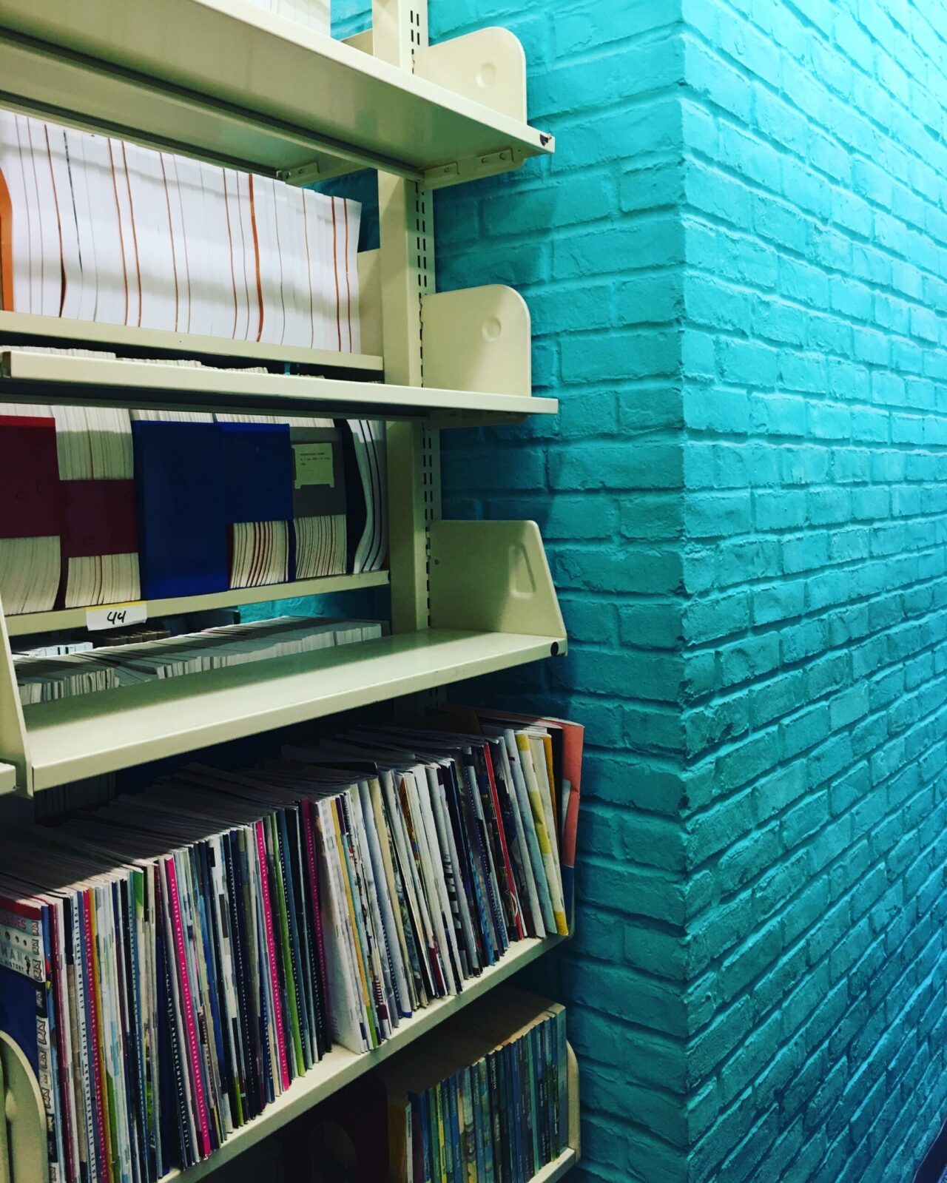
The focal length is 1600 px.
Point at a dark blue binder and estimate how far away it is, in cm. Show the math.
Location: (181, 507)
Endpoints: (176, 422), (186, 592)
Apparent size = sqrt((186 - 176)**2 + (592 - 422)**2) = 170 px
Physical size ~ 22.5 cm
Depth = focal length * physical size / apparent size = 1600 * 22.5 / 170 = 211.8 cm
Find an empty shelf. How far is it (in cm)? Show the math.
Location: (255, 700)
Endpoints: (29, 748), (563, 639)
Apparent size = sqrt((563 - 29)**2 + (748 - 639)**2) = 545 px
Physical size ~ 64.8 cm
Depth = focal length * physical size / apparent size = 1600 * 64.8 / 545 = 190.2 cm
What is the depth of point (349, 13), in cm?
251.8
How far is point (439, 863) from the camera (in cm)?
210.6
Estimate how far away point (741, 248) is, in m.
2.36
